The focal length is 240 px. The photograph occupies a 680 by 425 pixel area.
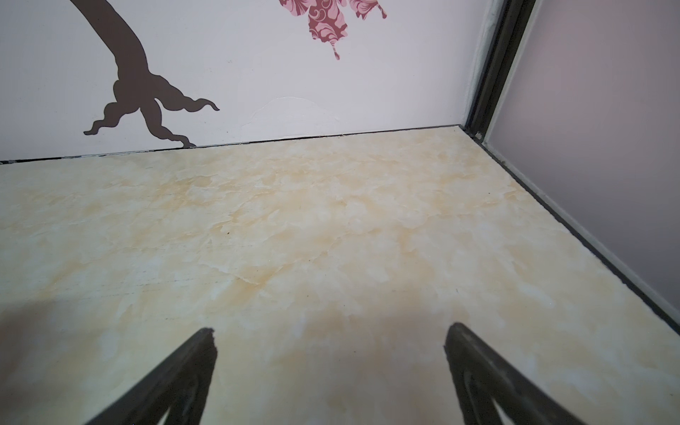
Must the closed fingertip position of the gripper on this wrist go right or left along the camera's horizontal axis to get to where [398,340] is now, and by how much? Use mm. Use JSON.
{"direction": "right", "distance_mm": 53}

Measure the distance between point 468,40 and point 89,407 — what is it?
1.993ft

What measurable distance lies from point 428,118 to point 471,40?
130 mm

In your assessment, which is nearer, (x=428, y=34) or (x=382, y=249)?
(x=382, y=249)

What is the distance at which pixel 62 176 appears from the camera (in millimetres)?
381

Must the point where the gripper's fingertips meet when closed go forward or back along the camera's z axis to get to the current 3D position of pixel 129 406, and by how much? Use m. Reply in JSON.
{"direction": "back", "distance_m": 0.034}

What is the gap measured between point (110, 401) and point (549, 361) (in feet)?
0.99

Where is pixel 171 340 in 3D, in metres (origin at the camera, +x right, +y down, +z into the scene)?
(-0.125, 0.104, 0.189)

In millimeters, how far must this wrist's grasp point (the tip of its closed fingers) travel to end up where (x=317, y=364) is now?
98

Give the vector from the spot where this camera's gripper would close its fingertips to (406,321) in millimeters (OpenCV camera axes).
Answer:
(62, 39, 96)

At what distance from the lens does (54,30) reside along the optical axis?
0.36 meters

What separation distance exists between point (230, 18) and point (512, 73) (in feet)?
1.50

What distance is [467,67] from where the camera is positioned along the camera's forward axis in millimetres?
428

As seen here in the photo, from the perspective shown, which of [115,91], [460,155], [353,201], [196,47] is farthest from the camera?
[115,91]

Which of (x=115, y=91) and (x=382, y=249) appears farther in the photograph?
(x=115, y=91)

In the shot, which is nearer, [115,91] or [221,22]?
[221,22]

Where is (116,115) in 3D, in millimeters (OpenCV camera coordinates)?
(-390, -145, 435)

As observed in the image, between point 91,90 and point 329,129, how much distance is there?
416mm

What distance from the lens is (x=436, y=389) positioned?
0.16 metres

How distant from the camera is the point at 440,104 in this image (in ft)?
1.50

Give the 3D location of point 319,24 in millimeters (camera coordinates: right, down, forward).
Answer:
(-15, -265, 381)

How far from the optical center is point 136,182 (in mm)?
356

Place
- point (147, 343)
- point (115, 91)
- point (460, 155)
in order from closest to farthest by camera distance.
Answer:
1. point (147, 343)
2. point (460, 155)
3. point (115, 91)

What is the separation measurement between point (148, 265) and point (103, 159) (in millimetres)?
294

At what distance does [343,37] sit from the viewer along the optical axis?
394 millimetres

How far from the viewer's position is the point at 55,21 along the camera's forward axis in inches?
13.97

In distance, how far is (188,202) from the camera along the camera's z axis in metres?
0.32
